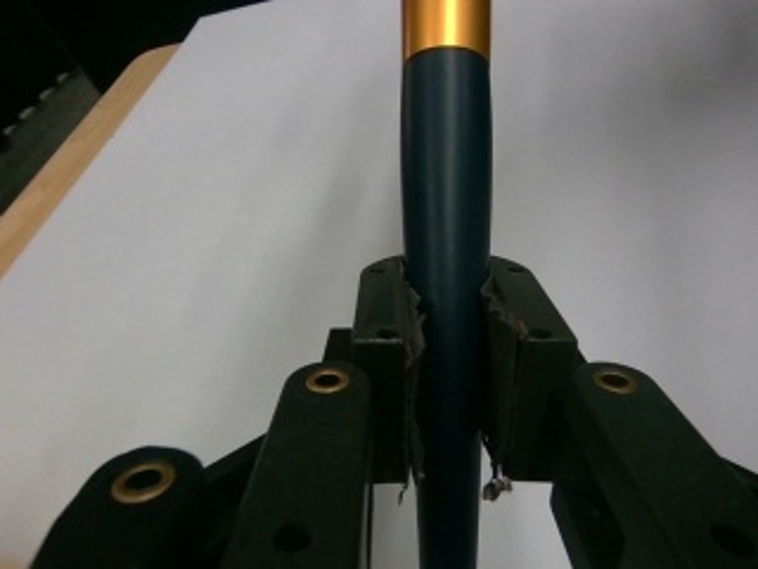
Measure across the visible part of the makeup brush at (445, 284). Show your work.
Physical size ≈ 1.3 cm
Opposite edges: (410, 284), (482, 284)
Size in pixels = 482 - 410 = 72 px
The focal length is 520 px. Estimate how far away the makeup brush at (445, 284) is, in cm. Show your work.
Depth = focal length · physical size / size in pixels = 520 · 1.3 / 72 = 9.4 cm
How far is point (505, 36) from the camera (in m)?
0.368
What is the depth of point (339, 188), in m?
0.312
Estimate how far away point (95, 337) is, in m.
0.288
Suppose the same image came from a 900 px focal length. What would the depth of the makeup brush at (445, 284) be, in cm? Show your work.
Depth = focal length · physical size / size in pixels = 900 · 1.3 / 72 = 16.2 cm
